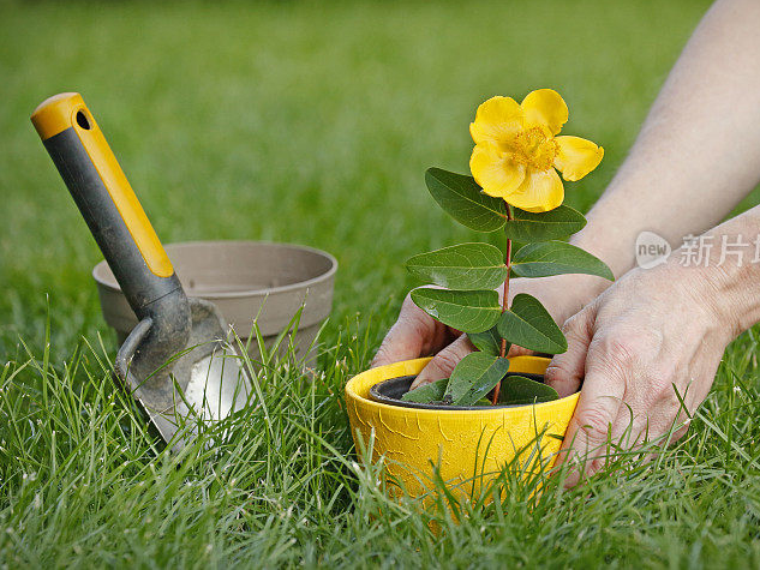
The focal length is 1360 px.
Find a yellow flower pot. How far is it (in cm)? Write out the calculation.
Location: (455, 433)
Edge pixels: (352, 431), (563, 433)
Size in the image = √((563 - 352)² + (433 - 431)²) = 211 px
Actual size ≈ 11.8 cm
Depth = focal length · actual size / size in the image = 1360 · 11.8 / 211 = 76.1 cm
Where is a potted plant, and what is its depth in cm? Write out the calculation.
Location: (472, 305)
Edge pixels: (425, 489), (548, 89)
Size in the image = √((548 - 425)² + (489 - 89)²) = 418 px
Actual size ≈ 23.6 cm
Depth = focal length · actual size / size in the image = 1360 · 23.6 / 418 = 76.8 cm
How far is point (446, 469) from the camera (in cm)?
76.0
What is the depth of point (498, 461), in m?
0.756
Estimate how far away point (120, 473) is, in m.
0.803
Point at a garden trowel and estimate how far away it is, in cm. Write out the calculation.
Location: (149, 285)
Edge pixels: (55, 95), (209, 421)
Size in the image = √((209 - 55)² + (421 - 95)²) = 361 px
Actual size ≈ 22.8 cm
Depth = focal length · actual size / size in the image = 1360 · 22.8 / 361 = 85.9 cm
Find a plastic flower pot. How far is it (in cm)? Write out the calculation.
Location: (243, 289)
Edge pixels: (96, 282), (331, 294)
Size in the image = √((331 - 96)² + (294 - 282)²) = 235 px
Actual size ≈ 17.9 cm
Depth = focal length · actual size / size in the image = 1360 · 17.9 / 235 = 103.6 cm
